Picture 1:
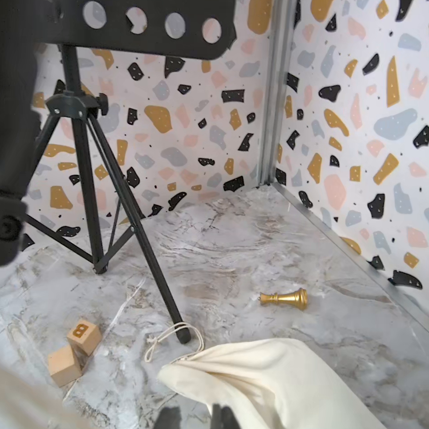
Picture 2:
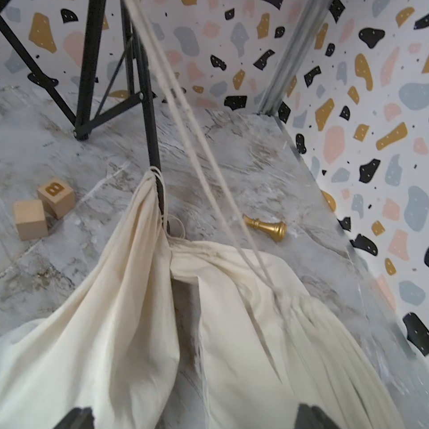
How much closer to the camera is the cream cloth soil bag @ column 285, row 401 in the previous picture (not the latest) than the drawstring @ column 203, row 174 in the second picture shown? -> 21.5 centimetres
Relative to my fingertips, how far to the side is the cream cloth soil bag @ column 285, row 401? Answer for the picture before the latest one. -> right 7.7 centimetres
